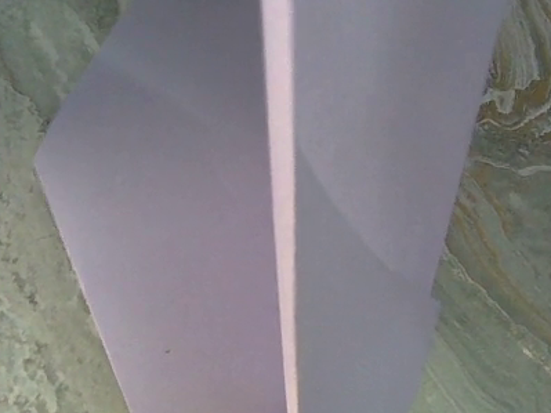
camera to the paper at (194, 221) distance pls
Answer in inches. Return JSON.

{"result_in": 4.9}

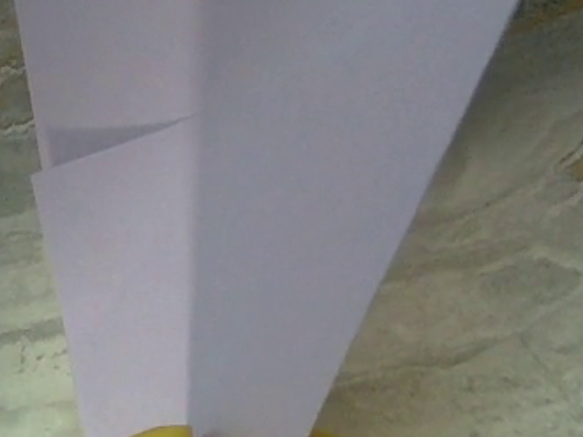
camera to the paper plane at (346, 43) distance pls
Answer in inches. Return JSON.

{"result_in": 4.1}

